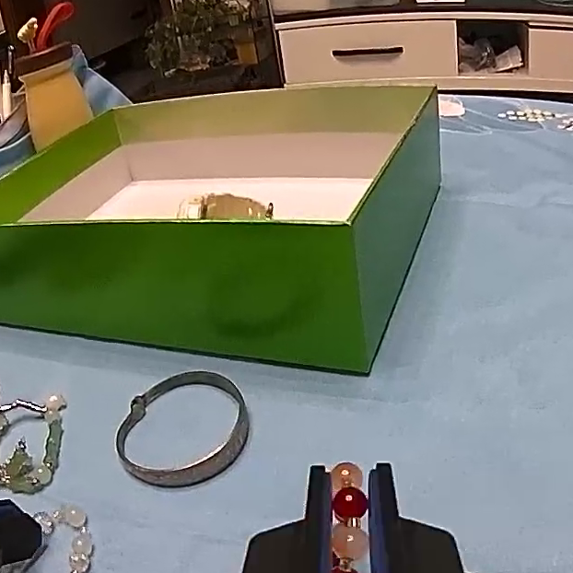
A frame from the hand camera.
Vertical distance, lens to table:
17 cm
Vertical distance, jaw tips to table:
6 cm
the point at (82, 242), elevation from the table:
6 cm
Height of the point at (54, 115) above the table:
7 cm
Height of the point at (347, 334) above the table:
2 cm
